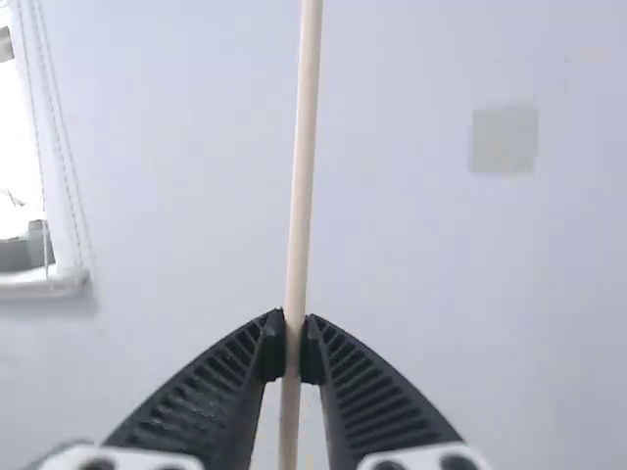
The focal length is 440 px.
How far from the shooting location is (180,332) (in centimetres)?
62.2

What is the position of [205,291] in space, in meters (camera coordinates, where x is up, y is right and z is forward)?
(-0.074, -0.157, 0.589)

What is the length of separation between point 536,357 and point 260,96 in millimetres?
409

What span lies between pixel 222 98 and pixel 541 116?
33.5 centimetres

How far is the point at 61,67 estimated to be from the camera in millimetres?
574

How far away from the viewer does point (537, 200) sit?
423 millimetres

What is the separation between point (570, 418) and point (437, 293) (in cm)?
18.7

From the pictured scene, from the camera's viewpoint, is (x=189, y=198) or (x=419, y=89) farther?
(x=189, y=198)

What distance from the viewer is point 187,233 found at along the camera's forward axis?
575 mm

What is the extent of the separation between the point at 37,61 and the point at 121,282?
0.315 metres

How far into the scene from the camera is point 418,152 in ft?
1.485

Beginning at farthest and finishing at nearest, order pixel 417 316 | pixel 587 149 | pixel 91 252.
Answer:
pixel 91 252, pixel 417 316, pixel 587 149

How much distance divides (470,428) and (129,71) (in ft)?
1.930

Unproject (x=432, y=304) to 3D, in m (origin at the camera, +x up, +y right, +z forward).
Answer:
(-0.076, 0.122, 0.493)

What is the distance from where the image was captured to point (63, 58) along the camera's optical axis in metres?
0.570

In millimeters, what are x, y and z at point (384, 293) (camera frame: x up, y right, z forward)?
(-67, 72, 511)

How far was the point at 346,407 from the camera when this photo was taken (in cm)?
9.0

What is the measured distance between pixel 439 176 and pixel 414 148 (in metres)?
0.038

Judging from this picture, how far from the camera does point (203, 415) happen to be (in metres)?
0.086

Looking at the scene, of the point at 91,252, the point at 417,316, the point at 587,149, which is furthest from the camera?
the point at 91,252

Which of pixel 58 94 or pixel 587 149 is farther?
pixel 58 94

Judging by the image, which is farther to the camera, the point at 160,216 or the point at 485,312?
the point at 160,216

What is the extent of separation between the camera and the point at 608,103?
382 millimetres
